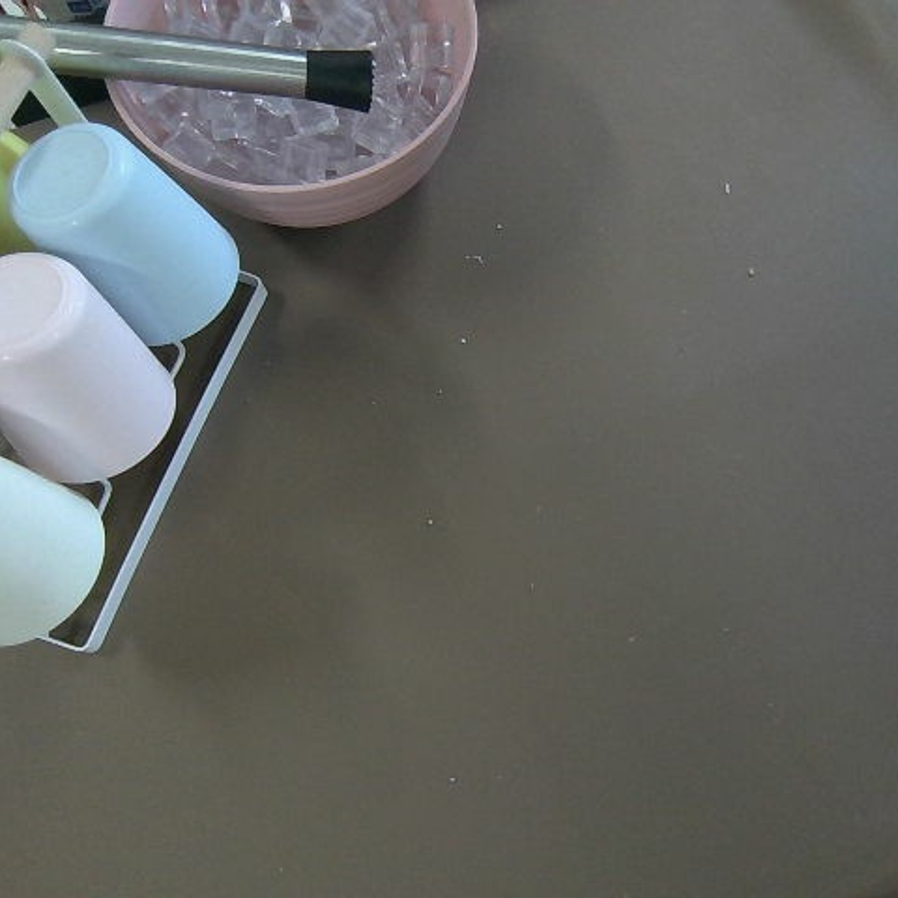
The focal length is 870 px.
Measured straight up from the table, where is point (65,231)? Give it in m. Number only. 0.154
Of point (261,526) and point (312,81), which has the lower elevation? point (261,526)
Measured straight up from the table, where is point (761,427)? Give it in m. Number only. 0.000
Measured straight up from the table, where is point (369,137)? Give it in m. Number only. 0.049
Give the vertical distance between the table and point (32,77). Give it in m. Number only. 0.169
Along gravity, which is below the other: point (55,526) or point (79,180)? point (55,526)
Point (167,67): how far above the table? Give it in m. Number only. 0.115
